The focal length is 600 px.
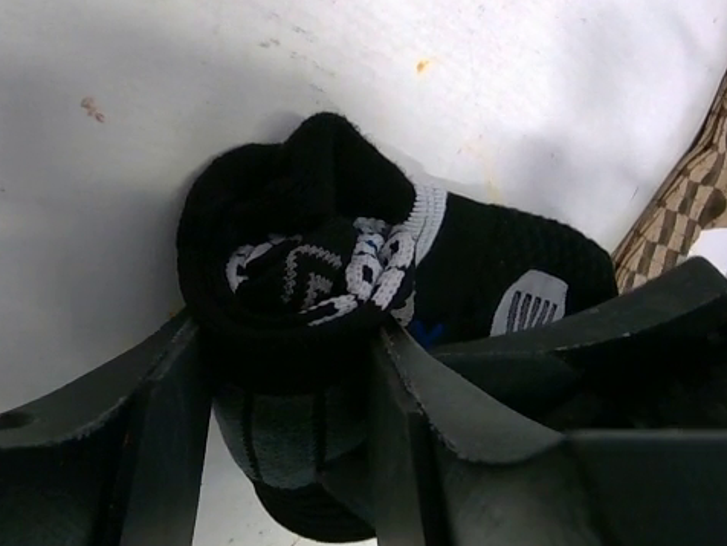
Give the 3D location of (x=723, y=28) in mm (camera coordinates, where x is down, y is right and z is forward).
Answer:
(-147, 216, 368)

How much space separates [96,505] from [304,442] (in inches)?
3.24

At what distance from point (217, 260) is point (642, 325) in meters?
0.123

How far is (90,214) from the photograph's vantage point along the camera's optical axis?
0.422 ft

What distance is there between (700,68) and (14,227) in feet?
1.255

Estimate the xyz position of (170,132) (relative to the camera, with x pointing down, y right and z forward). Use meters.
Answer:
(-0.033, -0.045, 0.136)

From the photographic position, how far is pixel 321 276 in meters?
0.131

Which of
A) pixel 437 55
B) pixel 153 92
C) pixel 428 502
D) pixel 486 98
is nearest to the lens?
pixel 428 502

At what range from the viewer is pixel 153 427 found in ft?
0.265

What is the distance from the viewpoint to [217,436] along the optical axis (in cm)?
18.0

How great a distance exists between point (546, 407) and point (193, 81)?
138mm

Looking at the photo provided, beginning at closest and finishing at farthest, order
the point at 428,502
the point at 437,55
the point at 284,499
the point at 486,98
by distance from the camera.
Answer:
the point at 428,502 < the point at 284,499 < the point at 437,55 < the point at 486,98

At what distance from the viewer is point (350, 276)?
0.131 m

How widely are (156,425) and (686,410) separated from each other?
0.495 feet

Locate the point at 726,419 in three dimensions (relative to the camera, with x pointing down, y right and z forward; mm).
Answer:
(36, 90, 158)

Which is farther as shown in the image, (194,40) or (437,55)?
(437,55)

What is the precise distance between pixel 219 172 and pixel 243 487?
108mm

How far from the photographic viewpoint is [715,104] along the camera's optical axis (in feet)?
1.298

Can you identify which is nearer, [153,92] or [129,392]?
[129,392]

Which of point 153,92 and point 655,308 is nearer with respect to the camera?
point 153,92

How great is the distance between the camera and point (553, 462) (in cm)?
4.1

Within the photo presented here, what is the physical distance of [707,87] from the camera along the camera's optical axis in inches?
15.03

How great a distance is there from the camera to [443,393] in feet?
0.301
